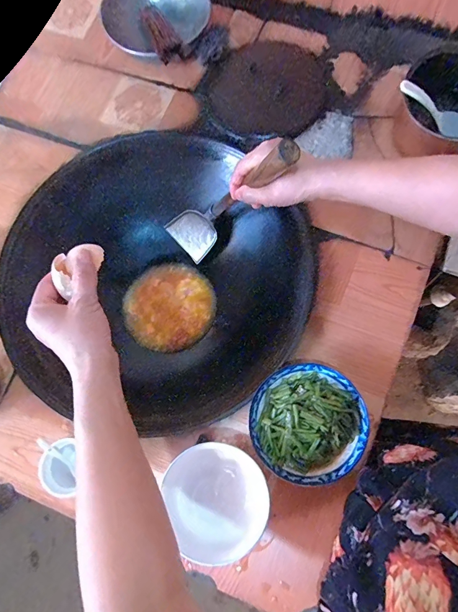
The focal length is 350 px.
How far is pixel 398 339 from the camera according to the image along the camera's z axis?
0.57 metres

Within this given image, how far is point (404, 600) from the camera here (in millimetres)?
174

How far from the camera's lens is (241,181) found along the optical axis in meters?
0.49

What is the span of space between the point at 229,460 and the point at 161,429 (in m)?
0.13

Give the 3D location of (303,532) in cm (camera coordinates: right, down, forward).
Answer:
(11.5, 34.5, 49.4)

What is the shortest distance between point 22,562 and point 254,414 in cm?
128.5

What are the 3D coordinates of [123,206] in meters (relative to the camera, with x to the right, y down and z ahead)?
(-0.205, -0.190, 0.730)

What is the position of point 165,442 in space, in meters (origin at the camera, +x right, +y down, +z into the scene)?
(-0.101, 0.223, 0.549)

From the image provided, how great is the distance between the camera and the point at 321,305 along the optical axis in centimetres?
59.5

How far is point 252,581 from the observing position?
481mm

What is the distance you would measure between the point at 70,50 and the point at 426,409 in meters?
1.40

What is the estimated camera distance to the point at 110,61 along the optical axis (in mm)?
784

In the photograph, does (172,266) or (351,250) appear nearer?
(351,250)

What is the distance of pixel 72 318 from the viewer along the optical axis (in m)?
0.34

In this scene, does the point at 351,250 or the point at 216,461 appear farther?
the point at 351,250

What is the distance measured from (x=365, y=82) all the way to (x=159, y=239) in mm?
510

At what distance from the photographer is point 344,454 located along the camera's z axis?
1.652ft

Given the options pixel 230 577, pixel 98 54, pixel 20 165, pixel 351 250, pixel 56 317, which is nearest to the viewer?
pixel 56 317

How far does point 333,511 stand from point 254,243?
496 millimetres

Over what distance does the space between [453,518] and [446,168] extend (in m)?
0.30

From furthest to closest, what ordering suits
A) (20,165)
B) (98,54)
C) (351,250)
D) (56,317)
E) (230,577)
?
(98,54) → (20,165) → (351,250) → (230,577) → (56,317)

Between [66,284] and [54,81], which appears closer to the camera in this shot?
[66,284]

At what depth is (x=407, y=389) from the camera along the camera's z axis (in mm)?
1201
